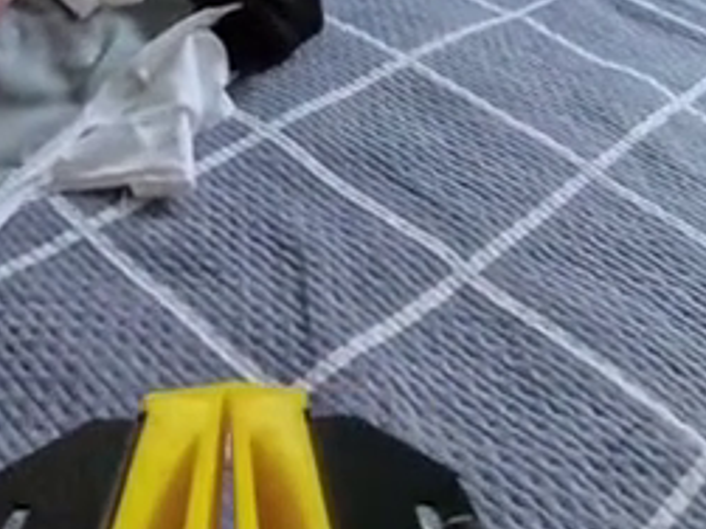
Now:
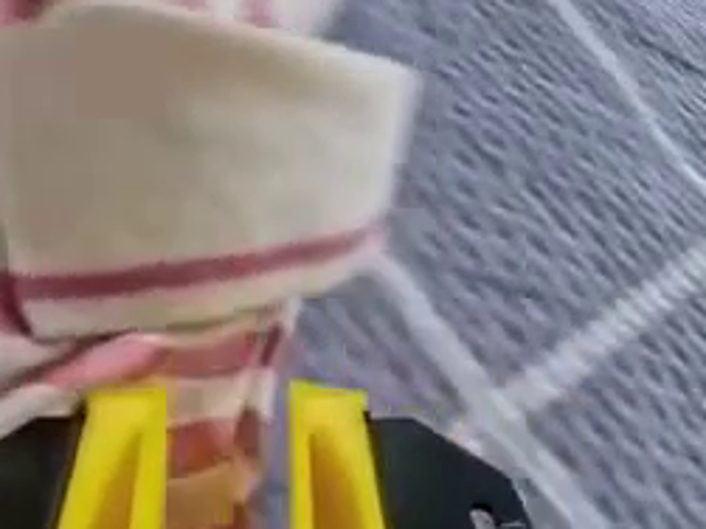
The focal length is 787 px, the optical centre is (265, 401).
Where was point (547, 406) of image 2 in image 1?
out of view
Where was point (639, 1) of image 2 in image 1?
out of view
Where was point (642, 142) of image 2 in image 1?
out of view
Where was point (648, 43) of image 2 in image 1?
out of view
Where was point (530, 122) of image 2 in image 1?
out of view
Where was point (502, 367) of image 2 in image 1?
out of view
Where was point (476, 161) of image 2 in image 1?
out of view
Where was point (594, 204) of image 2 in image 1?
out of view
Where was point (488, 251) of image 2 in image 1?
out of view
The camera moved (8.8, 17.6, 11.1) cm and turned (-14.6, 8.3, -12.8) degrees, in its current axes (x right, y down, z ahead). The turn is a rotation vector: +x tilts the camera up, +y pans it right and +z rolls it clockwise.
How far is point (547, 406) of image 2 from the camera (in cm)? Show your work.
In image 1: out of view, so can't triangulate
Estimated depth ≈ 20.7 cm
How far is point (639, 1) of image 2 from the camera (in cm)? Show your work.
In image 1: out of view, so can't triangulate
Estimated depth ≈ 29.6 cm
